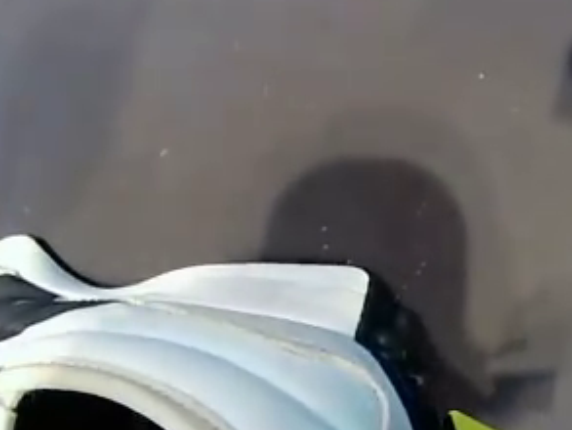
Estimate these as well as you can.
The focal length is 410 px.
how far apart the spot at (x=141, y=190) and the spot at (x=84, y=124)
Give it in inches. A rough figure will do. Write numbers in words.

Two inches

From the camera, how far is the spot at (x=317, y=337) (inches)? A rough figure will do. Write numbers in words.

Four inches

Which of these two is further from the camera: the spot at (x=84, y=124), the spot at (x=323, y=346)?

The spot at (x=84, y=124)

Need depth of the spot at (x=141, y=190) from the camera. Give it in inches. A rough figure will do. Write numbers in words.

Six inches

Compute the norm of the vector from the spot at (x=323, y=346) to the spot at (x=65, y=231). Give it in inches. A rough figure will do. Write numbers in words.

Five inches

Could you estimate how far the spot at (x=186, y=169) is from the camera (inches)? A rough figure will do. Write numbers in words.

Six inches

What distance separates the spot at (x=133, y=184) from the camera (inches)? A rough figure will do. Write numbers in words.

Six inches

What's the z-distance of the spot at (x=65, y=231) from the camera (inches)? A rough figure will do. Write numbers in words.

Seven inches

